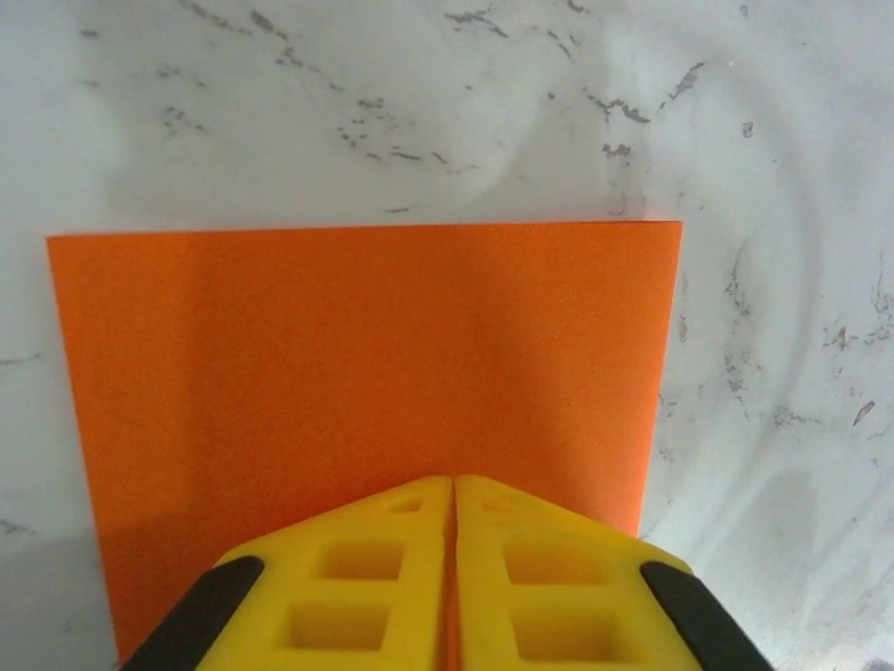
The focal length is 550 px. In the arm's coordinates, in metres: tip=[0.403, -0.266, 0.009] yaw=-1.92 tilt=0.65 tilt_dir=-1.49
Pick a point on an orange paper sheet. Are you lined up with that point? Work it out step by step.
Orange paper sheet: at (365, 362)
Going straight down, the gripper lands at: (450, 503)
Gap right in the picture ≈ -0.017 m
Gap up in the picture ≈ 0.030 m
Picture right, in the arm's axes = (cos(yaw), sin(yaw)) = (cos(-1.92), sin(-1.92)) = (-0.342, -0.940)
Picture up, in the arm's axes = (-sin(yaw), cos(yaw)) = (0.940, -0.342)
Move = gap right × picture right + gap up × picture up = -0.017 × (-0.342, -0.940) + 0.030 × (0.940, -0.342) = (0.034, 0.006) m
New position = tip + move = (0.403, -0.266) + (0.034, 0.006) = (0.437, -0.260) m
Distance to move = √(0.034² + 0.006²) = 0.035 m
Lined up (within 0.02 m)? 0.035 ≥ 0.02, so no
